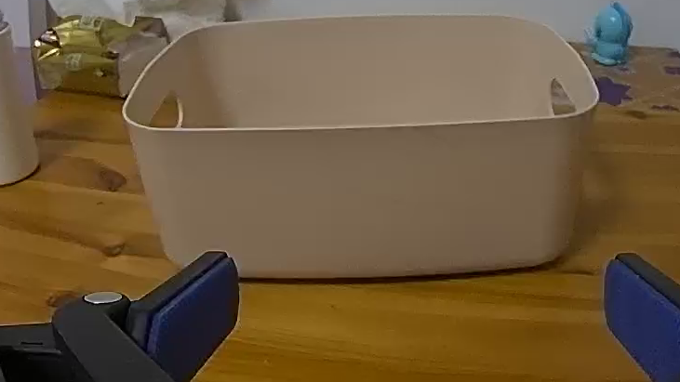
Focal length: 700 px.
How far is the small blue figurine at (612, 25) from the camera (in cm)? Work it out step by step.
Actual size ≈ 7.4 cm
Endpoints: (603, 64), (618, 3)
Size in pixels = √((618 - 603)² + (64 - 3)²) = 63 px
Depth = focal length × actual size / size in pixels = 700 × 7.4 / 63 = 82.2 cm
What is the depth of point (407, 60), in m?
0.57
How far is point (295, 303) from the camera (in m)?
0.42
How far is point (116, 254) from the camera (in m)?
0.46
